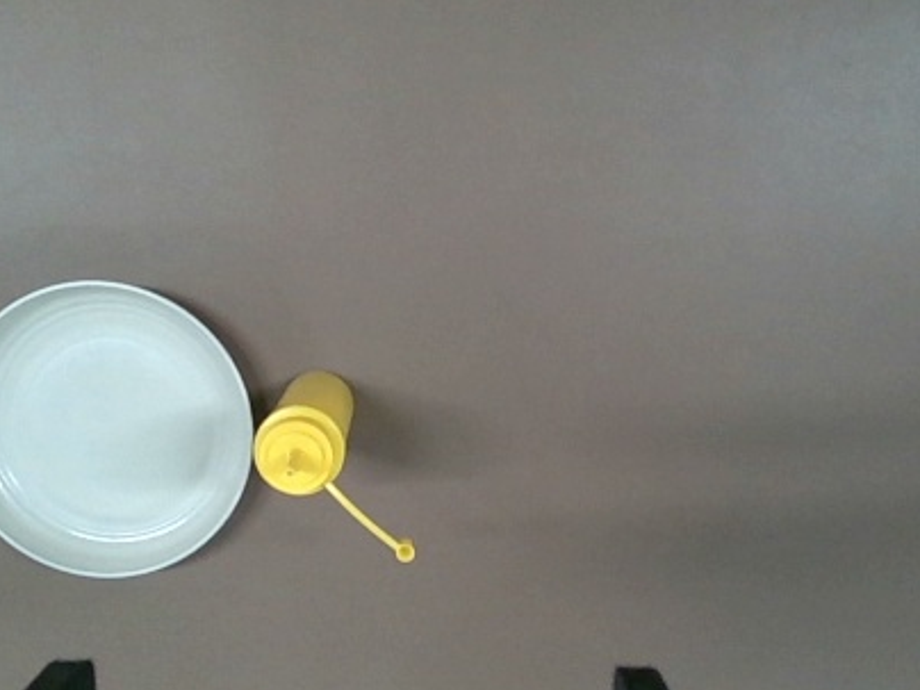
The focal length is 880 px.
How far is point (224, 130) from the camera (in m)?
0.571
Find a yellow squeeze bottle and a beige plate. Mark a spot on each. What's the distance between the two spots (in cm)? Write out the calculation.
Yellow squeeze bottle: pixel (306, 438), depth ≈ 44.8 cm
Beige plate: pixel (101, 426), depth ≈ 59.3 cm
Difference across the image ≈ 15.7 cm
Depth difference = 59.3 - 44.8 = 14.5 cm
Distance = sqrt(difference across the image^2 + depth difference^2) = sqrt(15.7^2 + 14.5^2) = 21.4 cm
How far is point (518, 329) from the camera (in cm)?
59.3
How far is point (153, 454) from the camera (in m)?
0.596
